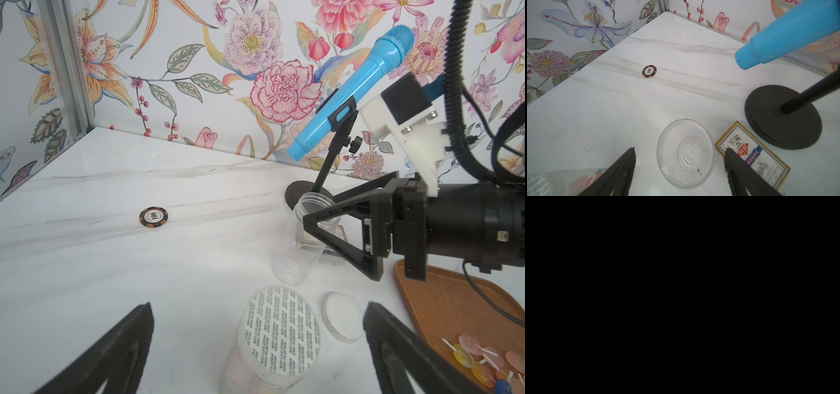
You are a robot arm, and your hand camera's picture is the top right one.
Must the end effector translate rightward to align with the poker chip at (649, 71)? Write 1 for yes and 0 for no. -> 0
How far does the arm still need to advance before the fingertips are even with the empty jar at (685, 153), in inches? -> Something like 2.8 in.
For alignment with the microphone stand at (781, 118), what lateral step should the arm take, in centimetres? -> Around 17.2 cm to the right.
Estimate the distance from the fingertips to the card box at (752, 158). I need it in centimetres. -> 13.6 cm away.
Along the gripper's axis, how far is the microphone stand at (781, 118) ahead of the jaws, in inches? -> About 3.5 in, forward only.
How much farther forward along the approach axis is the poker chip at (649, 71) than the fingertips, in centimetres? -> 23.9 cm or so.
